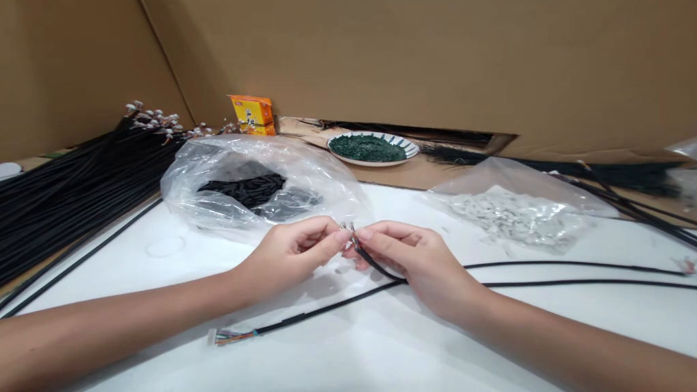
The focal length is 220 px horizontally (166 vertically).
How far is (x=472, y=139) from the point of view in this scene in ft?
1.775

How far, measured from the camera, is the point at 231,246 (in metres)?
0.233

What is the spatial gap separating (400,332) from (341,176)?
218mm

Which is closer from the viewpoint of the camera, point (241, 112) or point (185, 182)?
point (185, 182)

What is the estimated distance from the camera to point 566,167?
0.456 m

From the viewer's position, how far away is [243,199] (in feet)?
0.918

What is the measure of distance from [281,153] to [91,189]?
0.279m

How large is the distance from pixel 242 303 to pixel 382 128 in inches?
22.77

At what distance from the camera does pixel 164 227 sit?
0.806 feet

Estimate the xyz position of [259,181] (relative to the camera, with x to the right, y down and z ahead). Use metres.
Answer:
(-0.142, -0.032, 0.328)

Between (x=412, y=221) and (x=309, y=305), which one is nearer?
(x=309, y=305)

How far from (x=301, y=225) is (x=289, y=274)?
49 millimetres

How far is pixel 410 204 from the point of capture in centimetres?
33.5

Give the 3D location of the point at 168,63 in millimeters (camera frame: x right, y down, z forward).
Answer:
(-382, -376, 420)

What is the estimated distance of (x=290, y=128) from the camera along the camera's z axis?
562mm

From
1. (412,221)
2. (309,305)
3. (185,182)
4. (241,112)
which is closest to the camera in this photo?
(309,305)

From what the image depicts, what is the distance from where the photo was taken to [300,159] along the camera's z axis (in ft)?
0.855

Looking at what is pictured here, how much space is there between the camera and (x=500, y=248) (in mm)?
281

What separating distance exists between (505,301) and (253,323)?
0.194 metres

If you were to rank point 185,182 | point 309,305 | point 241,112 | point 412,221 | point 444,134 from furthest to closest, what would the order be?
point 444,134 → point 241,112 → point 412,221 → point 185,182 → point 309,305

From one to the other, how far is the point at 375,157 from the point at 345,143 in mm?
88

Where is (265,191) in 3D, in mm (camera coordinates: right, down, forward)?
(-125, -8, 311)

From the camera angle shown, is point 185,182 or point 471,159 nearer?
point 185,182
